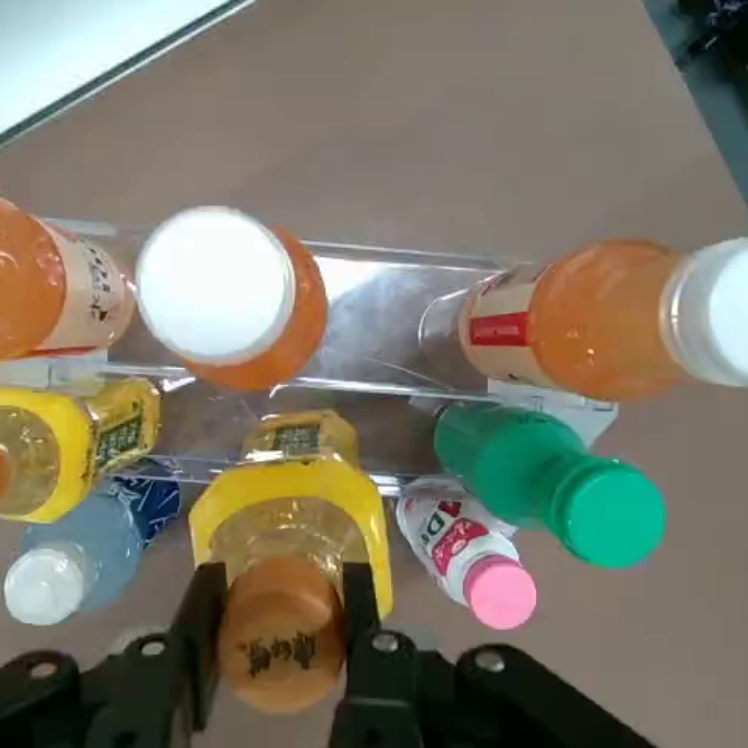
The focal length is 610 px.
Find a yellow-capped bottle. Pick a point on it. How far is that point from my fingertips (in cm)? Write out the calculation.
Where the fingertips would meet: pixel (288, 588), depth ≈ 15.6 cm
Yellow-capped bottle: pixel (24, 455), depth ≈ 24.5 cm
Forward = object depth − fingertip depth = 24.5 − 15.6 = 8.9 cm
Right of the fingertips ≈ -11.3 cm
Down from the fingertips ≈ -2.2 cm
Distance = √(forward² + right² + down²) = √(8.9² + (-11.3)² + (-2.2)²) = 14.6 cm
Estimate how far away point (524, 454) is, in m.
0.31
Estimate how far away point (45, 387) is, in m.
0.31
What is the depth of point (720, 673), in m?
0.56
